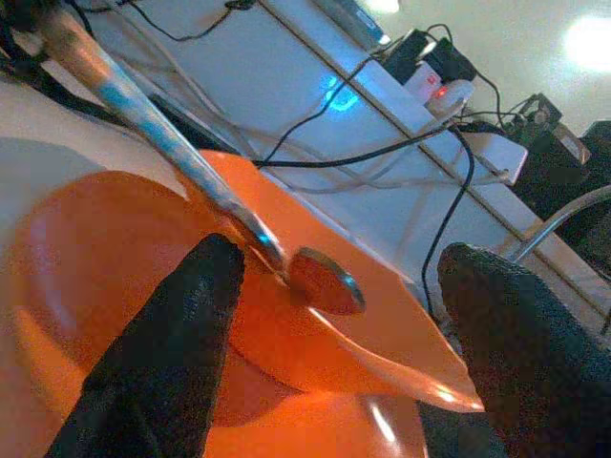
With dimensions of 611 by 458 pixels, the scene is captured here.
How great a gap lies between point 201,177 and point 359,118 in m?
0.442

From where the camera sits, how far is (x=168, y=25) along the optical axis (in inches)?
17.42

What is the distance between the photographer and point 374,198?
21.82 inches

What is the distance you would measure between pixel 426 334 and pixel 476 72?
45.4cm

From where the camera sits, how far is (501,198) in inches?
21.79

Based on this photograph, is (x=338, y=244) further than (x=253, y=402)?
Yes

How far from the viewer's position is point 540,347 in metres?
0.063

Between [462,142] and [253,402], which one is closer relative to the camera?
[253,402]

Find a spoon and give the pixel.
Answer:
[325,284]

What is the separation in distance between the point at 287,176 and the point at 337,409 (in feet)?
1.205

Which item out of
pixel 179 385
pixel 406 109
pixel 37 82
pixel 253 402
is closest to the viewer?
pixel 179 385

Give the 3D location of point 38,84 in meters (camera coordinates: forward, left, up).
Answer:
(0.290, 0.207, 0.110)

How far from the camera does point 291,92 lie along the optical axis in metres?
0.484

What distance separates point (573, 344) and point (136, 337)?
0.069m

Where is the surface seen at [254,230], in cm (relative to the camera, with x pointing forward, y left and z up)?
(10.4, 1.5, 0.0)

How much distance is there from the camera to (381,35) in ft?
1.422

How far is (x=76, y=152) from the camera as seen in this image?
0.851 ft

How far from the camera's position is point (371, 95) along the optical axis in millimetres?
490
